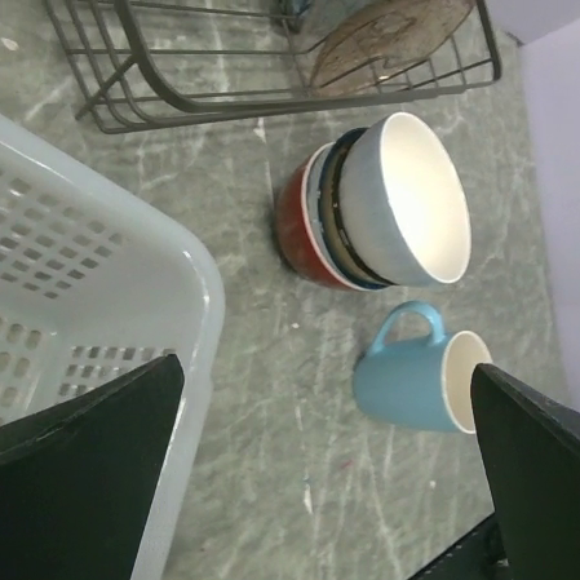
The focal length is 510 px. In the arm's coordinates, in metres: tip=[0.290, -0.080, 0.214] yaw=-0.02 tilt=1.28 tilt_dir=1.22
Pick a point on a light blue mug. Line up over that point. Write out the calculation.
Light blue mug: pixel (414, 381)
Where the gripper would land: (72, 401)
Gap right in the image: about 0.225 m
Gap up in the image: about 0.028 m
Image right, in the arm's axes = (cos(yaw), sin(yaw)) = (cos(-0.02), sin(-0.02)) = (1.000, -0.020)
Image up, in the arm's axes = (-sin(yaw), cos(yaw)) = (0.020, 1.000)
Move = gap right * image right + gap up * image up = 0.225 * (1.000, -0.020) + 0.028 * (0.020, 1.000) = (0.226, 0.024) m
Target = tip + move = (0.290, -0.080) + (0.226, 0.024) = (0.516, -0.056) m
Distance to move = sqrt(0.226^2 + 0.024^2) = 0.227 m
Lined up before moving (within 0.02 m)? 0.227 >= 0.02, so no
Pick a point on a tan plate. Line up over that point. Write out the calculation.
Tan plate: pixel (390, 35)
Where the gripper would land: (72, 401)
Gap right in the image: about 0.186 m
Gap up in the image: about 0.322 m
Image right, in the arm's axes = (cos(yaw), sin(yaw)) = (cos(-0.02), sin(-0.02)) = (1.000, -0.020)
Image up, in the arm's axes = (-sin(yaw), cos(yaw)) = (0.020, 1.000)
Move = gap right * image right + gap up * image up = 0.186 * (1.000, -0.020) + 0.322 * (0.020, 1.000) = (0.192, 0.318) m
Target = tip + move = (0.290, -0.080) + (0.192, 0.318) = (0.482, 0.238) m
Distance to move = sqrt(0.192^2 + 0.318^2) = 0.371 m
Lined up before moving (within 0.02 m)? 0.371 >= 0.02, so no
